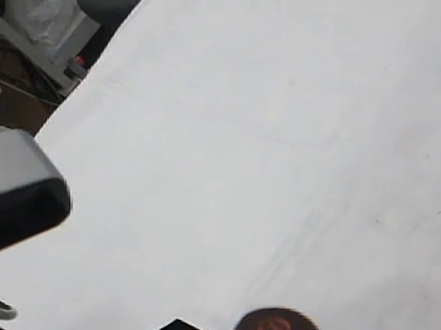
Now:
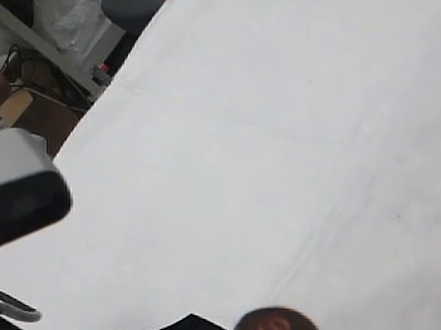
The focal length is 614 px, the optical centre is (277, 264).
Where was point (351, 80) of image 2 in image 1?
[331, 84]
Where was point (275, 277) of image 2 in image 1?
[251, 279]
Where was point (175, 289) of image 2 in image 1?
[146, 288]
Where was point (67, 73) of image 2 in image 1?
[37, 66]
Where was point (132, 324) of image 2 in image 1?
[101, 323]
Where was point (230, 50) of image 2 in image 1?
[209, 49]
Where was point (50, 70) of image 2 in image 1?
[20, 62]
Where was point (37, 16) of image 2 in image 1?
[8, 6]
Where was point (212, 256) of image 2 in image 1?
[186, 256]
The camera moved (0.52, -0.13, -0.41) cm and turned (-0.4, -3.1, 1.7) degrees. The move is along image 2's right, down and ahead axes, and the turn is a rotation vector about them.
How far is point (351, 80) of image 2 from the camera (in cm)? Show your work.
Same point in image 1: (331, 84)
Lens distortion: small
With the camera's turn undone = (331, 84) rotated by (0.4, 3.1, -1.7) degrees = (359, 76)
Disparity in x = 359 - 351 = 8 px, too small to triangulate
Depth by eye ≈ 41.9 cm
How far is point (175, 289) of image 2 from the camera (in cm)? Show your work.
Same point in image 1: (146, 288)
Lens distortion: small
With the camera's turn undone = (146, 288) rotated by (0.4, 3.1, -1.7) degrees = (181, 287)
Disparity in x = 181 - 175 = 6 px, too small to triangulate
Depth by eye ≈ 43.5 cm
